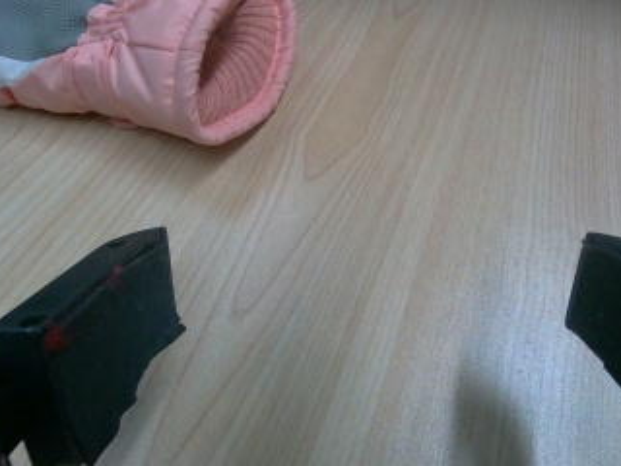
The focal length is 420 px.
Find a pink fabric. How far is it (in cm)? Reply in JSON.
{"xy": [175, 65], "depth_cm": 13.8}
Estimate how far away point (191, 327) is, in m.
0.126
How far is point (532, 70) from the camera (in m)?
0.200
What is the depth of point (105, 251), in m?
0.079
